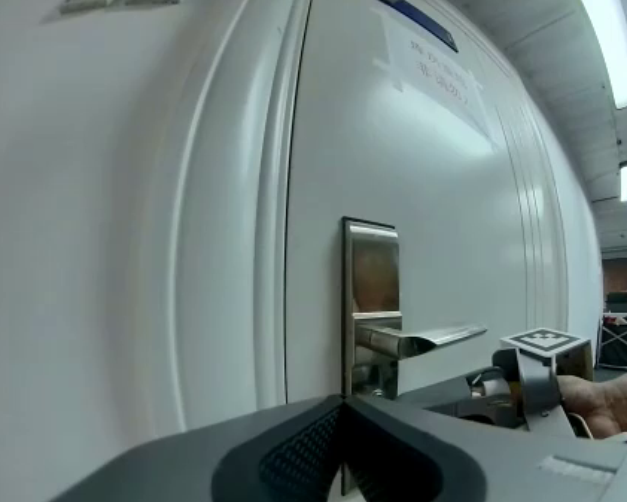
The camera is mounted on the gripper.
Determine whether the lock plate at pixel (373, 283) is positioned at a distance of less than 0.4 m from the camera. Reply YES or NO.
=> YES.
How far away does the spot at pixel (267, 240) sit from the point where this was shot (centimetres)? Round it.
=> 20 cm.
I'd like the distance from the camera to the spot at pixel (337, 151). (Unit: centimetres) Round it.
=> Somewhere near 25 cm.
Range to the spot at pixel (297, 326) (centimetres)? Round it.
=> Around 20 cm.
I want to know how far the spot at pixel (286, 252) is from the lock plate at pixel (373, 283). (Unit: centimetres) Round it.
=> It comes to 9 cm.
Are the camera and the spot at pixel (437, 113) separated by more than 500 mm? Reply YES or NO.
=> NO.
